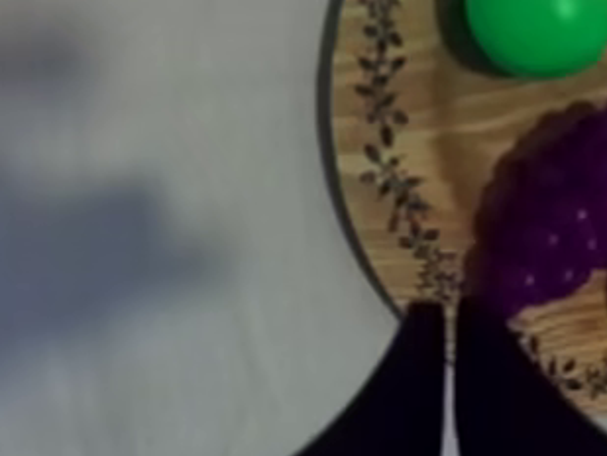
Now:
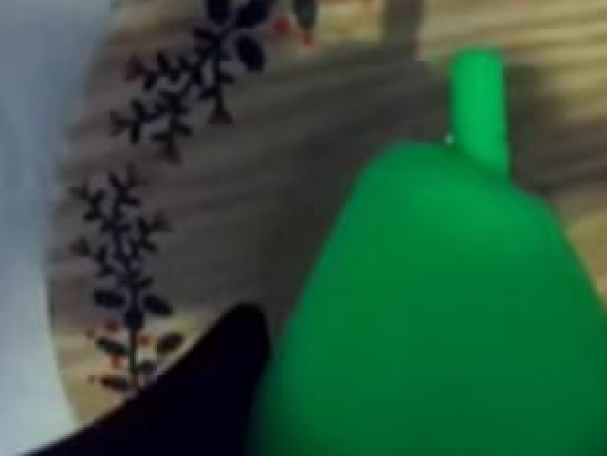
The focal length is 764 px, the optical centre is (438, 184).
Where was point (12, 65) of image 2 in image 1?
out of view
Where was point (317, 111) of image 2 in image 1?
out of view
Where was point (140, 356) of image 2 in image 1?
[382, 69]
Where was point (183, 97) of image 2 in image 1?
out of view
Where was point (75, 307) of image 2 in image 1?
[353, 33]
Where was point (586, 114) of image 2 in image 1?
out of view
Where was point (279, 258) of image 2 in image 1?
[456, 16]
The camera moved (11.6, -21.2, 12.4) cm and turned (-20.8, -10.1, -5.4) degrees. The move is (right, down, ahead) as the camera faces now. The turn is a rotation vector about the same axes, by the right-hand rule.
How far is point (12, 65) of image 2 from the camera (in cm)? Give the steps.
Match in image 1: out of view, so can't triangulate
Estimated depth ≈ 15.1 cm
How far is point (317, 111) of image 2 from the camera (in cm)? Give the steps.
Match in image 1: out of view, so can't triangulate
Estimated depth ≈ 15.8 cm
